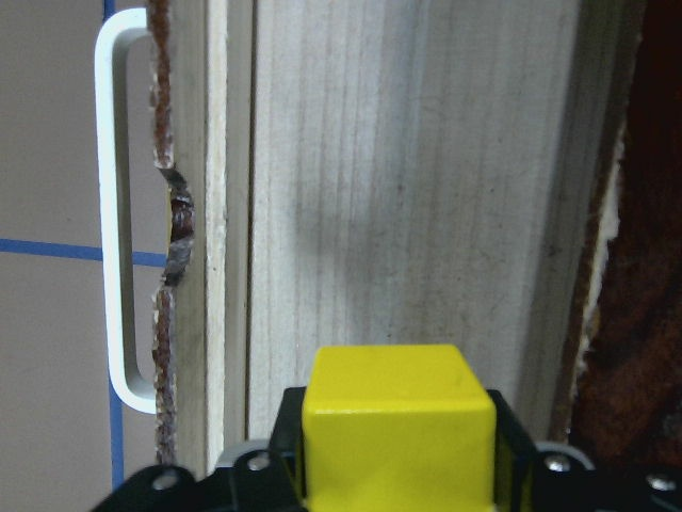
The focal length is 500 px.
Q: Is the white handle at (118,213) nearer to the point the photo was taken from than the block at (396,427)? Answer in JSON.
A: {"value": false}
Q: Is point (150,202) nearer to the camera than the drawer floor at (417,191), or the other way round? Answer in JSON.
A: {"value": "drawer floor at (417,191)"}
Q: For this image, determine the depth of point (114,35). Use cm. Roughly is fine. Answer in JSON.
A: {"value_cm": 19}
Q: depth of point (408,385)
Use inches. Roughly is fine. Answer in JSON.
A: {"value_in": 6}
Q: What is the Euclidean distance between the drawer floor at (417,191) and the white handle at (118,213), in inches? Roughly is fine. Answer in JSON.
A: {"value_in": 5}
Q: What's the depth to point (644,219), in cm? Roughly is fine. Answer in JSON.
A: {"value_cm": 15}
